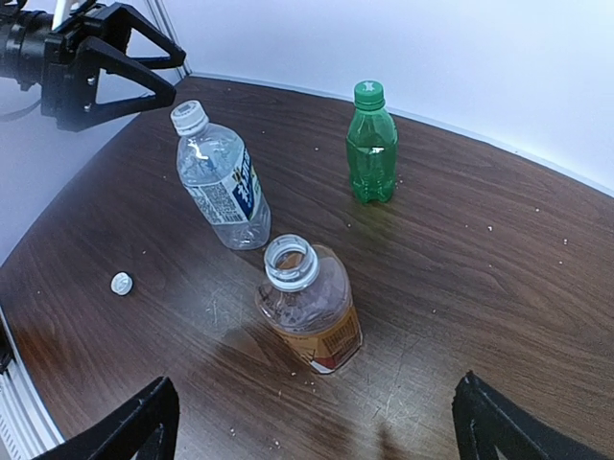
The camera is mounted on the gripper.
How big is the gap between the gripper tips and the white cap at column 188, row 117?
25.1 cm

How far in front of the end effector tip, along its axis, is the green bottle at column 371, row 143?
27.9 cm

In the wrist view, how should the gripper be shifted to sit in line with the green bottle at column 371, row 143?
6.1 cm to the right, then 3.5 cm up

